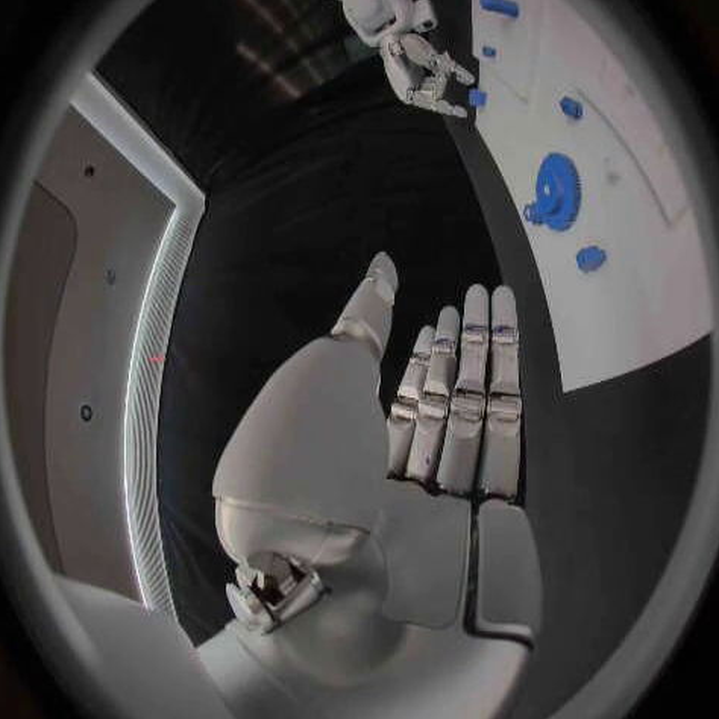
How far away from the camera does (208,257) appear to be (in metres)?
1.10

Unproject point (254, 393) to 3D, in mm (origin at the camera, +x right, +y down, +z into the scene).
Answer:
(-425, 110, 769)

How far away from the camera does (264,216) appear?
0.99 meters

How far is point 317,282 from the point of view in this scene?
780 mm

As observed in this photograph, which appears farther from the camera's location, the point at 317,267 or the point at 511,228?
the point at 317,267

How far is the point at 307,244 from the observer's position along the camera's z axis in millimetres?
839

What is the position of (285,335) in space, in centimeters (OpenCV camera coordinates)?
(-28.6, -7.4, 77.7)

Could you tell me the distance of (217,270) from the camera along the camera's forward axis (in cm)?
102.6

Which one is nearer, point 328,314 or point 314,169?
point 328,314

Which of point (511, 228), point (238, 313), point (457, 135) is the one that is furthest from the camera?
point (238, 313)

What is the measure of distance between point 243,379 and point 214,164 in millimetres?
1704

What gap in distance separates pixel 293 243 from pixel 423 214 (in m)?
0.57

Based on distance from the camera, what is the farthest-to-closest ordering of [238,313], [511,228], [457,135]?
[238,313] → [457,135] → [511,228]

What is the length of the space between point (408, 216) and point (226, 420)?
39.97 inches

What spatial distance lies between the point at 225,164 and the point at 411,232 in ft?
5.88

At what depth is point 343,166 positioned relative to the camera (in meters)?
0.89

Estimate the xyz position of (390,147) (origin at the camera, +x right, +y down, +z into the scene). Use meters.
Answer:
(0.154, -0.854, 0.829)

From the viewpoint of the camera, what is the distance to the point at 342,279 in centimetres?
74.9

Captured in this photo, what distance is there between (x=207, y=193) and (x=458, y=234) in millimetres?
1984

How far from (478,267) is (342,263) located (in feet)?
1.62

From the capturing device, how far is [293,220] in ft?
2.96

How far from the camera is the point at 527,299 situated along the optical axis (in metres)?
0.23

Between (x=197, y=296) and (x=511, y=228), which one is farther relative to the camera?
(x=197, y=296)
